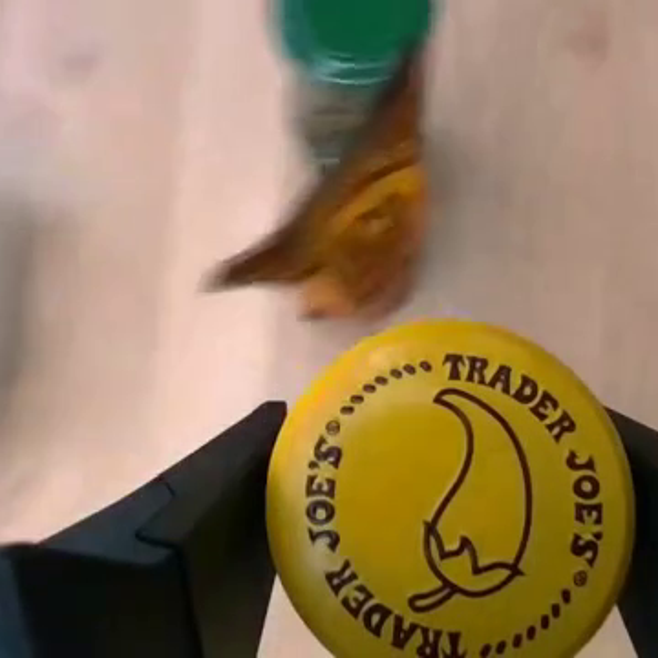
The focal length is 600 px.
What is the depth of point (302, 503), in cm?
7.3
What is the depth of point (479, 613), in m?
0.069
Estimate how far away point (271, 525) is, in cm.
7.5
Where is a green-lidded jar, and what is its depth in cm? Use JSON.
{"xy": [351, 37], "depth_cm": 15.1}
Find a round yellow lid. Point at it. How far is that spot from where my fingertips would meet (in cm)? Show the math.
Where the fingertips would meet: pixel (428, 439), depth ≈ 11.0 cm
Round yellow lid: pixel (452, 487), depth ≈ 7.1 cm
Ahead = object depth - fingertip depth = 7.1 - 11.0 = -3.9 cm
Right of the fingertips ≈ -0.1 cm
Down from the fingertips ≈ -0.1 cm
Distance = √(ahead² + right² + down²) = √((-3.9)² + (-0.1)² + (-0.1)²) = 3.9 cm
